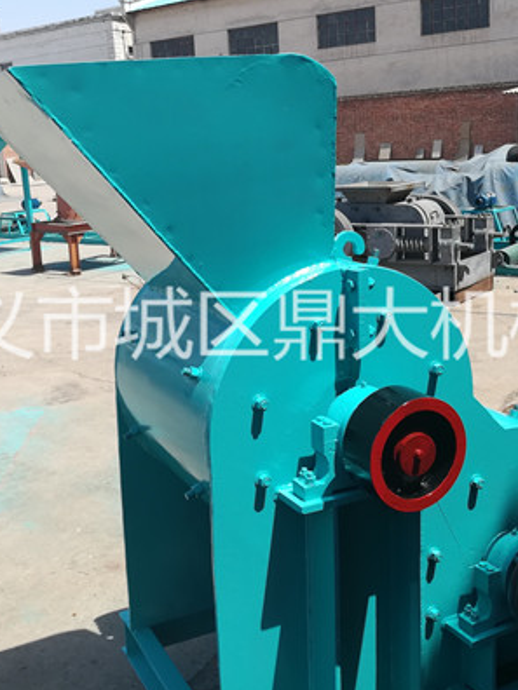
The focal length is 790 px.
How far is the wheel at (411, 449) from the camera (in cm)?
163.8
